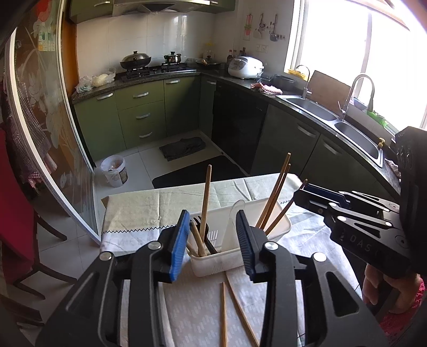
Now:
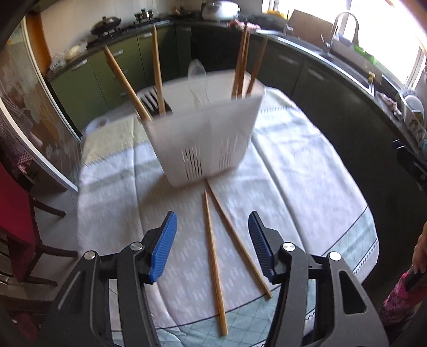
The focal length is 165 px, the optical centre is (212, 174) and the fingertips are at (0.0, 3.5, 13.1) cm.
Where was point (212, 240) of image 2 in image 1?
[225, 319]
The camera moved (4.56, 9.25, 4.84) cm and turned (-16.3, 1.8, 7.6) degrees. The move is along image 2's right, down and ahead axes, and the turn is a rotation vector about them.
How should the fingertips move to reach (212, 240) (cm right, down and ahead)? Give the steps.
Same point in image 1: (225, 319)
Lens distortion: too large to triangulate
Depth by eye: about 23.1 cm
Right of the camera: about 0.1 cm
Down from the camera: about 9.8 cm
From the fingertips = (right, down, depth) - fingertips = (0.1, 9.8, 23.1) - (0.0, 3.5, 13.1) = (0.1, 6.3, 10.0) cm
Between the fingers? no
